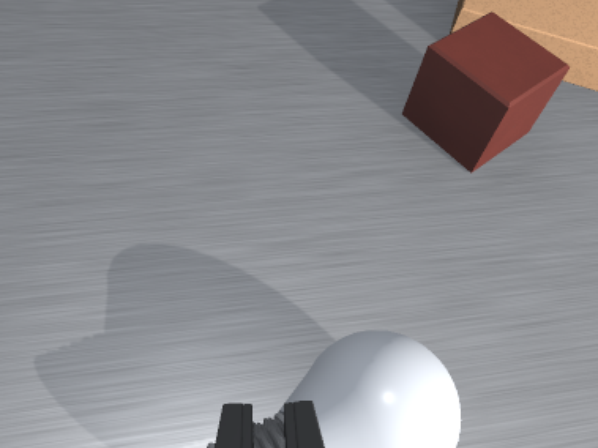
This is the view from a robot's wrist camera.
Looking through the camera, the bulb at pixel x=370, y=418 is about 19.0 cm away.
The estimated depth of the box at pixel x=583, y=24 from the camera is 36.1 cm.
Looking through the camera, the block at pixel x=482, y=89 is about 28.7 cm away.
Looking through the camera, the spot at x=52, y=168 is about 28.7 cm away.
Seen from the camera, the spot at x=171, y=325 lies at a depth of 25.2 cm.
